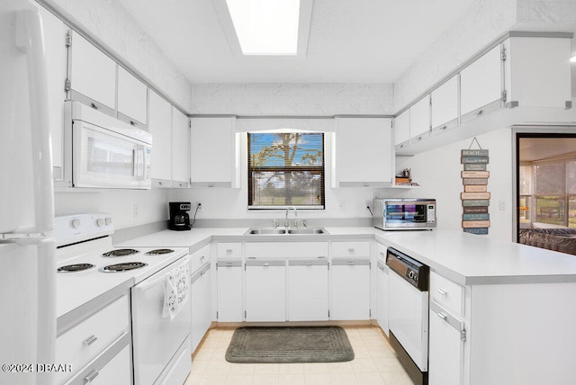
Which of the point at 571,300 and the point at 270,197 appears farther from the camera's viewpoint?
the point at 270,197

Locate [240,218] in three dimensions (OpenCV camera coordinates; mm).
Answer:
(-544, 295, 3307)

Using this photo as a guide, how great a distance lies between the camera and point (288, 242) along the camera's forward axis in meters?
2.70

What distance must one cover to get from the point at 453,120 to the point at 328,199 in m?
1.59

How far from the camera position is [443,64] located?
211cm

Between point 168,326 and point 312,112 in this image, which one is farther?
point 312,112

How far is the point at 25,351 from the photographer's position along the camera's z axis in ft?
1.93

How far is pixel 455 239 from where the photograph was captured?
2.36 meters

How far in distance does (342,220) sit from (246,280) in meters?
1.28

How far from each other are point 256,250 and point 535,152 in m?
3.95

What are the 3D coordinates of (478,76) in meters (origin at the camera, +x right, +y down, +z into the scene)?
(1.17, -0.71, 1.76)

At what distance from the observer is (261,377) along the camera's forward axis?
206 cm

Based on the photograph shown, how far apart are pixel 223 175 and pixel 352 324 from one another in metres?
1.96

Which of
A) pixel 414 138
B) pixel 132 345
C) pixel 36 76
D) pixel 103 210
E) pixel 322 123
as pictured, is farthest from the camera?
pixel 322 123

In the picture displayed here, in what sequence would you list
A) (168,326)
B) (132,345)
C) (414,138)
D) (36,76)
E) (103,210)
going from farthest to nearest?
(414,138), (103,210), (168,326), (132,345), (36,76)

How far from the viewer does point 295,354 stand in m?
2.30

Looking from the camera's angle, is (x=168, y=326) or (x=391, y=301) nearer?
(x=168, y=326)

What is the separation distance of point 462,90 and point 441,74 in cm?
28

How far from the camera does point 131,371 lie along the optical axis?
1.35 m

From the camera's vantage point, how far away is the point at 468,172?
3.30 meters

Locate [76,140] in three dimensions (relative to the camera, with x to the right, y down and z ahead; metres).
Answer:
(-1.00, -0.24, 1.35)

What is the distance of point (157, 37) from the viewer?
2.15m

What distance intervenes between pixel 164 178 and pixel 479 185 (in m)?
3.37
